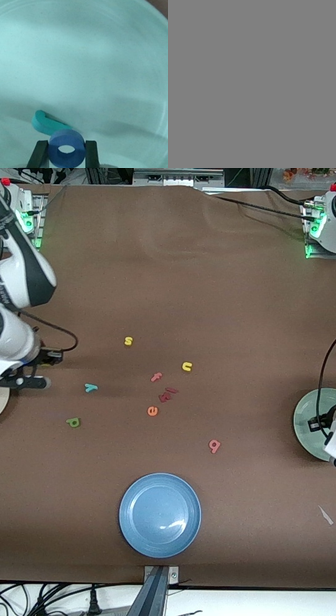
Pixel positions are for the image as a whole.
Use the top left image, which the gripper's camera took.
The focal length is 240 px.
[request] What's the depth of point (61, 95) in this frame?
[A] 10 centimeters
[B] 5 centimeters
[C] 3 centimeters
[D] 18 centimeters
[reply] D
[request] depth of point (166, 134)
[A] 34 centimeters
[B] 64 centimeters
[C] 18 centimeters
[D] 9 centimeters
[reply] C
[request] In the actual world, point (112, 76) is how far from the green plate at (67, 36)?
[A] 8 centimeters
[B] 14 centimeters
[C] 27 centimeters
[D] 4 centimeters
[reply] D
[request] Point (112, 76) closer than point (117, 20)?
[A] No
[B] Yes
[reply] A
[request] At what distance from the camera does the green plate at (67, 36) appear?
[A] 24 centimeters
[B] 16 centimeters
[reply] B
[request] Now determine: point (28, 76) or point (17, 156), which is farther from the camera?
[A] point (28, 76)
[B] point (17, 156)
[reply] B
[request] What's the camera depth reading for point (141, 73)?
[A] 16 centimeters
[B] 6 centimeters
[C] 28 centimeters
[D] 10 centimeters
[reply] A
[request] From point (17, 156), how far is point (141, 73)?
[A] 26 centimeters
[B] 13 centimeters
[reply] B
